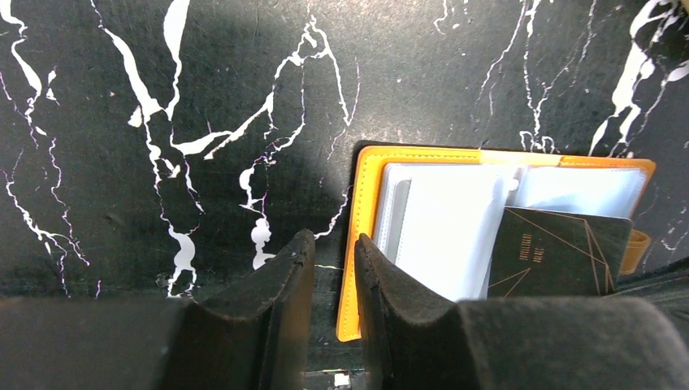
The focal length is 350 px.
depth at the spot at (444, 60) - 14 centimetres.
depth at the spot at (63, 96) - 12 centimetres.
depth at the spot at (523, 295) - 18 centimetres.
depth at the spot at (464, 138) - 16 centimetres.
